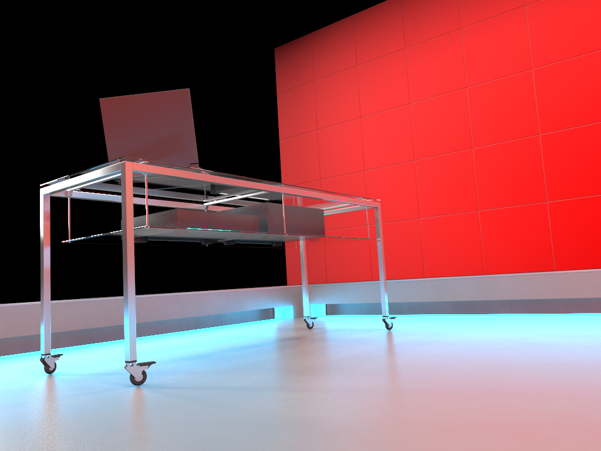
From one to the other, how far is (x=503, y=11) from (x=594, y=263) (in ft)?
6.64

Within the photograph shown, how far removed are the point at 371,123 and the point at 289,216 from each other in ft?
8.38

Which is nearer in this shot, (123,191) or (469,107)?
(123,191)

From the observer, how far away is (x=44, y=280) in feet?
6.16

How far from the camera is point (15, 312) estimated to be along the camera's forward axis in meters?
2.45

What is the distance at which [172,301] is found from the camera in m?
3.15

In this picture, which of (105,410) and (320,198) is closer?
(105,410)

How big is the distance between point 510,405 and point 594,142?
313cm

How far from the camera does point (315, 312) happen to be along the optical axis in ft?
13.4

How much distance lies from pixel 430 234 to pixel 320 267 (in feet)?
3.84

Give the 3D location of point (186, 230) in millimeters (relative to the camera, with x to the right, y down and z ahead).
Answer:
(-391, 17, 1785)

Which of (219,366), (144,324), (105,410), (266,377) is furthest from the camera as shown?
(144,324)

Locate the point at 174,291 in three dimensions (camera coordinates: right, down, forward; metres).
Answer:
(-1.00, 0.53, 4.15)

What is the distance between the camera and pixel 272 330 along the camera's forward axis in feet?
10.1

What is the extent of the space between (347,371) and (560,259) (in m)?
2.72

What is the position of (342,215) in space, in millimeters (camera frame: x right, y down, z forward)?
(393, -91, 4870)

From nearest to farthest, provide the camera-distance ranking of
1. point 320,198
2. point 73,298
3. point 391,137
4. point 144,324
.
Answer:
point 320,198, point 144,324, point 73,298, point 391,137

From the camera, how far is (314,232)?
257 centimetres

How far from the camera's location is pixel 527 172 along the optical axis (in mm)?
3859

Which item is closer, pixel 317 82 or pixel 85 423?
pixel 85 423

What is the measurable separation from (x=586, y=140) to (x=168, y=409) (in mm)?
3487

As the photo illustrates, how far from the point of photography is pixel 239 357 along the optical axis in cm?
203

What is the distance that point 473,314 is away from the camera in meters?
3.43
